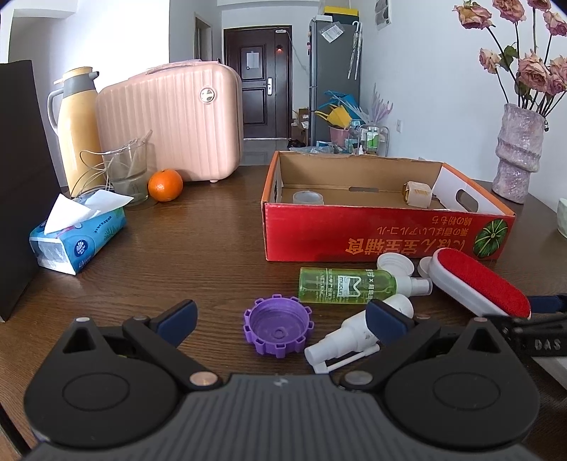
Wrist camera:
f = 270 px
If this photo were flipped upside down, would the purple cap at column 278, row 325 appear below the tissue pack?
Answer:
No
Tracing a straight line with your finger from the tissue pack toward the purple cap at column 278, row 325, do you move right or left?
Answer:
Right
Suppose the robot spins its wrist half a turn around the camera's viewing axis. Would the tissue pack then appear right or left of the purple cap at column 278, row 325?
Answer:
Right
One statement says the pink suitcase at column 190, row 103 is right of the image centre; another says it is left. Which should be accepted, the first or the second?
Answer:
The second
